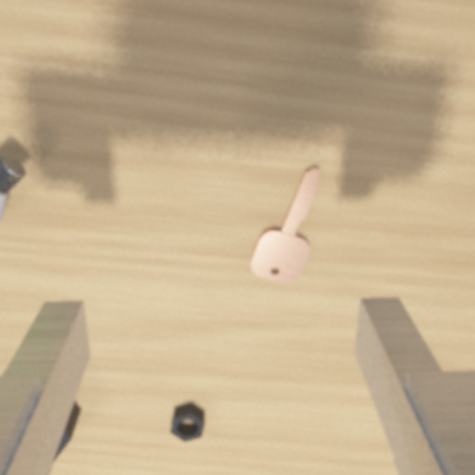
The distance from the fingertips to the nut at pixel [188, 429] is 5 inches.
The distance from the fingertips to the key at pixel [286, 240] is 3 inches.
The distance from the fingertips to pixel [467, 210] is 5 inches.
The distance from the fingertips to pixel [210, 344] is 4 inches.
